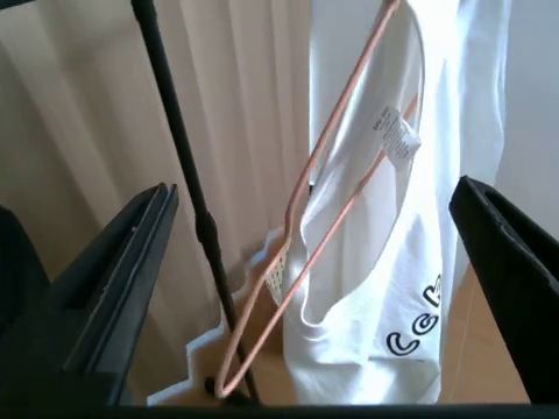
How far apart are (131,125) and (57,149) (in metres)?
0.15

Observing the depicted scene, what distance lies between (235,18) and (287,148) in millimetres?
455

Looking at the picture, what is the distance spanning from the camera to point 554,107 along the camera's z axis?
102.4 centimetres

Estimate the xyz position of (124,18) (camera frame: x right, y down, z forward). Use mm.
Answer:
(-279, -346, 681)

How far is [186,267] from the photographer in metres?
1.06

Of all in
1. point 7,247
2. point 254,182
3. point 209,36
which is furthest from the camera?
point 254,182

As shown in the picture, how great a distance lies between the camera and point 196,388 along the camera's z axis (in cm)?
120.9

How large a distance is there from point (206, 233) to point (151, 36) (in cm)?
29.7

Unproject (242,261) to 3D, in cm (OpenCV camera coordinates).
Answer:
(-11.9, 17.3, 125.5)

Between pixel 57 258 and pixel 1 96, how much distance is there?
1.029 feet

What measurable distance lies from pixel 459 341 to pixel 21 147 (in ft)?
4.30

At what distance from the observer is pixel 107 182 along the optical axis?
2.512 ft

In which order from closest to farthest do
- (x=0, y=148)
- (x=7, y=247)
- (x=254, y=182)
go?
(x=7, y=247), (x=0, y=148), (x=254, y=182)

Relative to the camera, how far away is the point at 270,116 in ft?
3.64

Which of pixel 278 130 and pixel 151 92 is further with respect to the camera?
pixel 278 130

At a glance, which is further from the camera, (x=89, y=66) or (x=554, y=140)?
(x=554, y=140)

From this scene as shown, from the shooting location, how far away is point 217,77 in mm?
896

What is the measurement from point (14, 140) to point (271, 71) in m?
0.66

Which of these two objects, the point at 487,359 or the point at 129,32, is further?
the point at 487,359

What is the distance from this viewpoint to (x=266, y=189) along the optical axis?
1.22 metres

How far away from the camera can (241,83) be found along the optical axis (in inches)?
38.14

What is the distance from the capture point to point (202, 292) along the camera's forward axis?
3.781 feet

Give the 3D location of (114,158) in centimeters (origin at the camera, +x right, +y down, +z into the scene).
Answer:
(-32.9, -10.1, 76.0)
